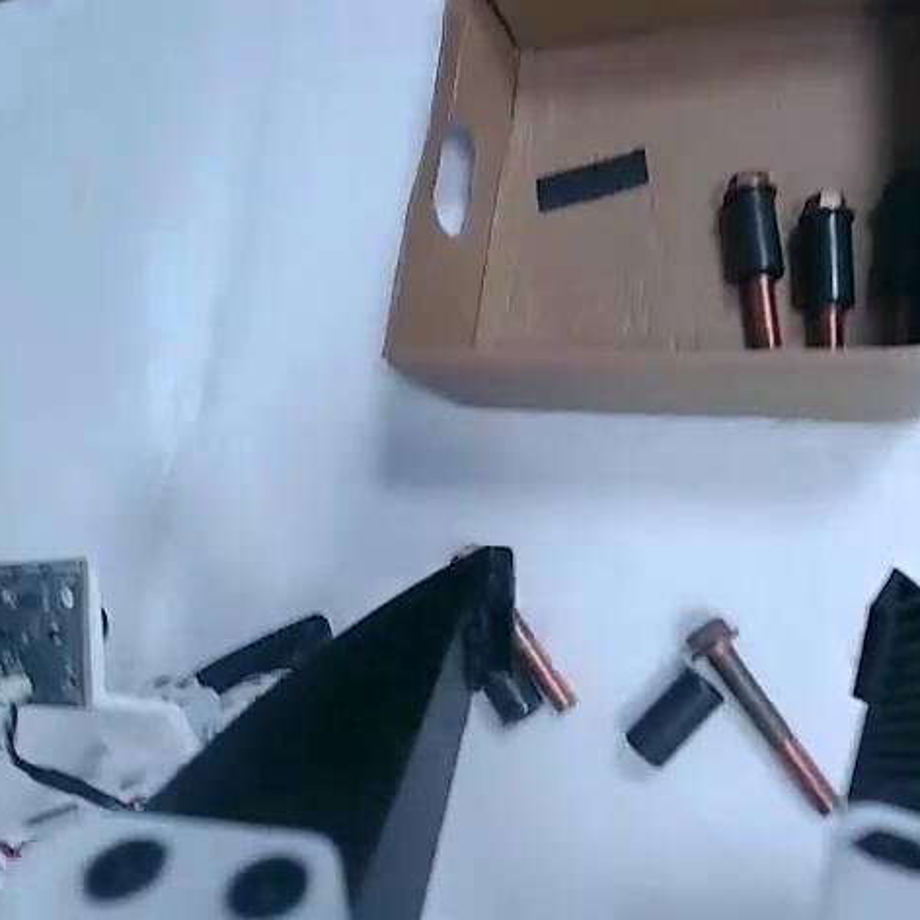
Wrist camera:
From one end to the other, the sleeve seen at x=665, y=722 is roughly 0.04 m.
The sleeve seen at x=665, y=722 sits 0.30 m from the camera.
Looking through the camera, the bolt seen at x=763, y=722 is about 0.30 m away.
